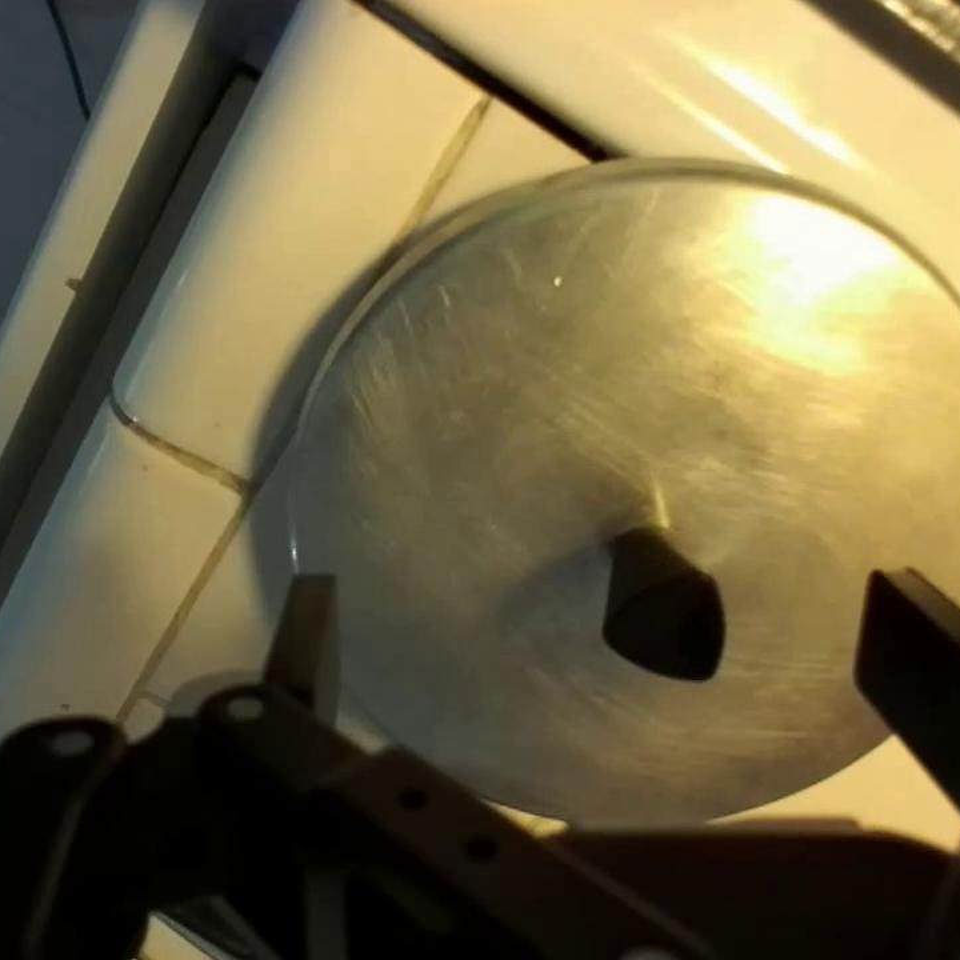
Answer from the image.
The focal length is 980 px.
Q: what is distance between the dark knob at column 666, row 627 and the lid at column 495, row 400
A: From the dark knob to the lid it is 2.2 in.
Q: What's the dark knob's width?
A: From the image, the width of the dark knob is estimated at 0.8 in.
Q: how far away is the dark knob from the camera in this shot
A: The camera sees the dark knob at a depth of 6.9 in.
